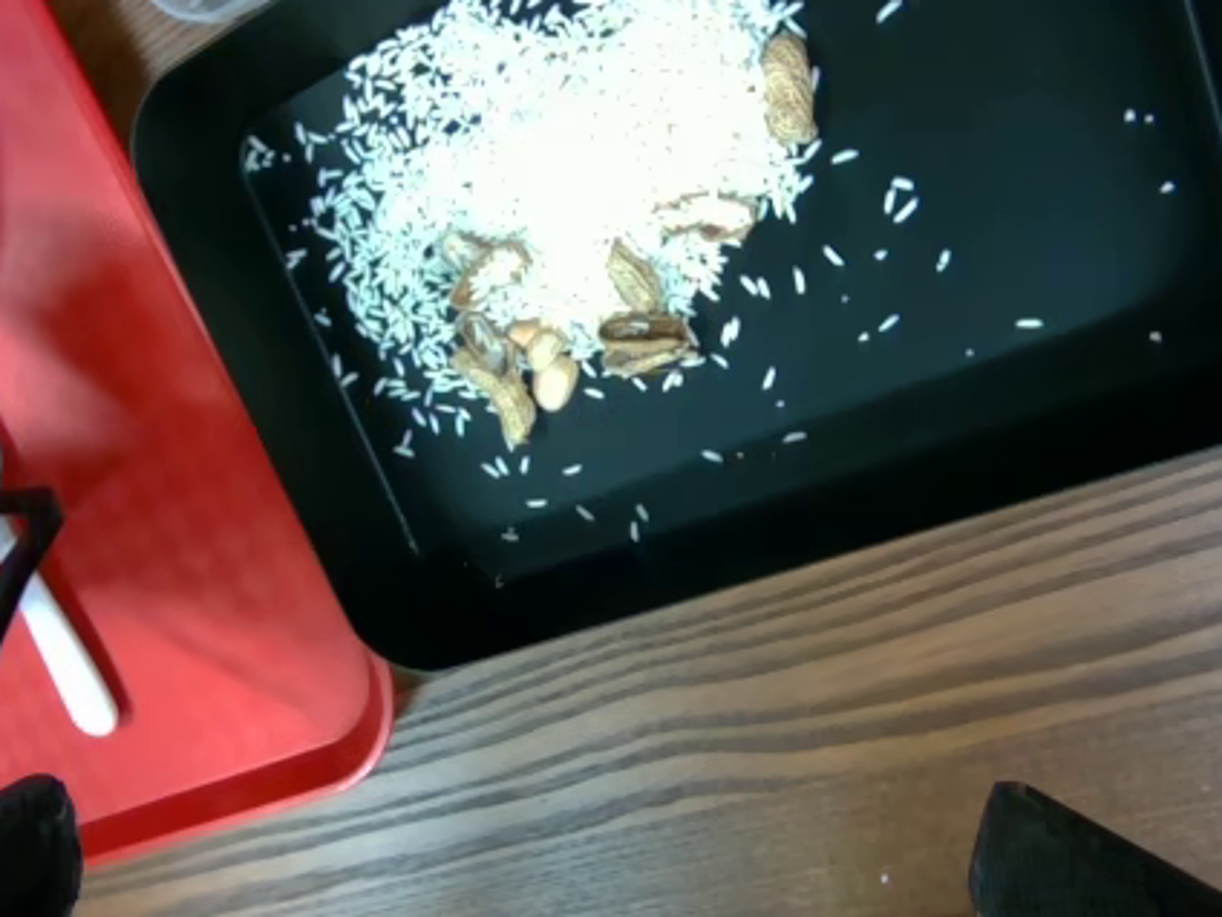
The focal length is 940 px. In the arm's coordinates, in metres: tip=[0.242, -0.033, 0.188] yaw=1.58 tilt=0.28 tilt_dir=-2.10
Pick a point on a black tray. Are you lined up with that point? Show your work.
Black tray: pixel (1214, 292)
Where the gripper would land: (686, 419)
Offset right in the image ≈ 0.129 m
Offset up in the image ≈ 0.041 m
Image right, in the arm's axes = (cos(yaw), sin(yaw)) = (cos(1.58), sin(1.58)) = (-0.009, 1.000)
Image up, in the arm's axes = (-sin(yaw), cos(yaw)) = (-1.000, -0.009)
Move = offset right · image right + offset up · image up = 0.129 · (-0.009, 1.000) + 0.041 · (-1.000, -0.009) = (-0.042, 0.129) m
New position = tip + move = (0.242, -0.033) + (-0.042, 0.129) = (0.200, 0.096) m
Distance to move = √((-0.042)² + 0.129²) = 0.136 m
Lined up (within 0.02 m)? 0.136 ≥ 0.02, so no
